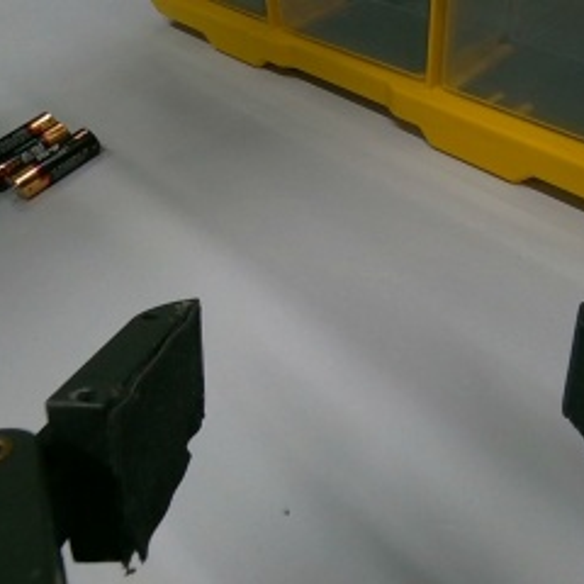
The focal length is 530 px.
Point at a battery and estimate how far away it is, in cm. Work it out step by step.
Location: (81, 149)
Endpoints: (18, 193), (94, 137)
Span in pixels = √((94 - 18)² + (193 - 137)²) = 94 px
True span ≈ 4.9 cm
Distance = focal length × true span / span in pixels = 530 × 4.9 / 94 = 27.6 cm
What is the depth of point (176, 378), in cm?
8.3
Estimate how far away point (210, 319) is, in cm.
20.6
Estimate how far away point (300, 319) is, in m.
0.20
